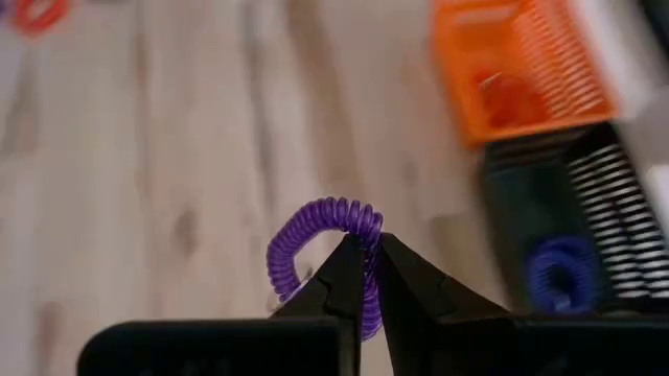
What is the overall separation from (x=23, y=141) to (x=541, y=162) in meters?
0.44

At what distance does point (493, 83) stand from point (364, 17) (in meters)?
0.14

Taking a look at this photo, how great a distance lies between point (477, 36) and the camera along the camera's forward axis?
33.1 centimetres

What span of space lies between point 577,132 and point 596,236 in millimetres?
90

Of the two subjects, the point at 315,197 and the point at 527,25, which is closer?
the point at 315,197

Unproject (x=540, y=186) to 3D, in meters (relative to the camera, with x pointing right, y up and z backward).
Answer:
(0.173, 0.003, -0.291)

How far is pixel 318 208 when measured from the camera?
10.8cm

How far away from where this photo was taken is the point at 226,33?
0.33m

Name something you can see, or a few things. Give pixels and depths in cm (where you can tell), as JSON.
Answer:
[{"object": "black basket", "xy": [570, 230], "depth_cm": 28.1}, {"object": "purple spring keychain", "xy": [318, 245]}]

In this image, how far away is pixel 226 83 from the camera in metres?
0.31

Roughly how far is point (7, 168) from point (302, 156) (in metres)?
0.24

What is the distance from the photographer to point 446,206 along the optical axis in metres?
0.29

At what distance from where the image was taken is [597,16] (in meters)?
0.35

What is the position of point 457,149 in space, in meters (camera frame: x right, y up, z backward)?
(0.104, 0.035, -0.298)

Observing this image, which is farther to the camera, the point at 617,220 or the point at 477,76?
the point at 477,76

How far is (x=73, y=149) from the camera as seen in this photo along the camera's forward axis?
0.943 ft

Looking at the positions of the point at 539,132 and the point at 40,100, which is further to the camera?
the point at 40,100

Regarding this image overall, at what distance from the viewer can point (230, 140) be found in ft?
0.97
